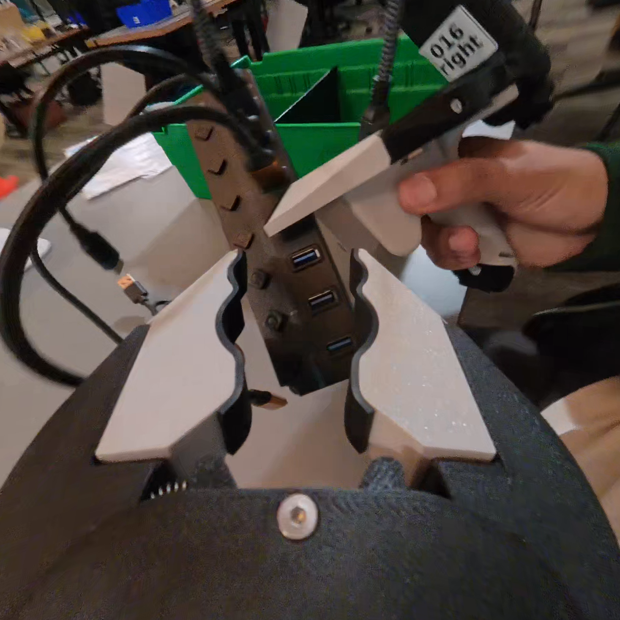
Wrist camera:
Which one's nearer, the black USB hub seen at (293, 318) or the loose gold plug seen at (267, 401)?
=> black USB hub
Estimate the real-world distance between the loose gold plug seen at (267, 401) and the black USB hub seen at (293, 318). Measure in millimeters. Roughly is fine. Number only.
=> 65
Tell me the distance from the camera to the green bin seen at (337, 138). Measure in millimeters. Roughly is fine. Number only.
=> 268
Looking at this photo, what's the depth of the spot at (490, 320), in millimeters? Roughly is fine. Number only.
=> 1043
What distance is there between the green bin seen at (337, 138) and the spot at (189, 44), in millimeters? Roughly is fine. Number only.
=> 2535
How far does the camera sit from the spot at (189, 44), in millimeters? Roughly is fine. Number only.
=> 2074
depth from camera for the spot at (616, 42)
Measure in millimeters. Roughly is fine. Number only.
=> 1850
